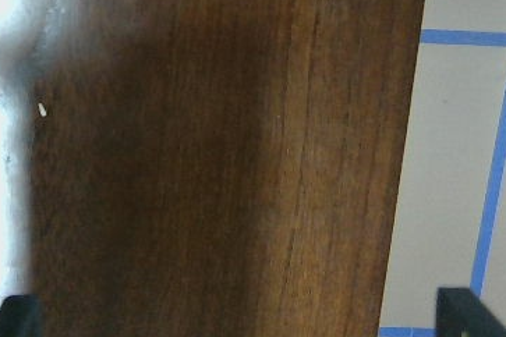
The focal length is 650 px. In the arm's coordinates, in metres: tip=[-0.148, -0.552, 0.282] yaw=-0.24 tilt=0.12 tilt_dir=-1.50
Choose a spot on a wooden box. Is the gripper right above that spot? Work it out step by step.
Wooden box: pixel (154, 16)
Spot straight below the gripper: (210, 181)
Gap right in the image ≈ -0.018 m
Gap up in the image ≈ 0.061 m
Image right, in the arm's axes = (cos(yaw), sin(yaw)) = (cos(-0.24), sin(-0.24)) = (0.971, -0.238)
Image up, in the arm's axes = (-sin(yaw), cos(yaw)) = (0.238, 0.971)
Move = gap right × image right + gap up × image up = -0.018 × (0.971, -0.238) + 0.061 × (0.238, 0.971) = (-0.003, 0.064) m
Goal = tip + move = (-0.148, -0.552) + (-0.003, 0.064) = (-0.151, -0.488) m
Distance to move = √((-0.003)² + 0.064²) = 0.064 m
Lined up (within 0.02 m)? 0.064 ≥ 0.02, so no
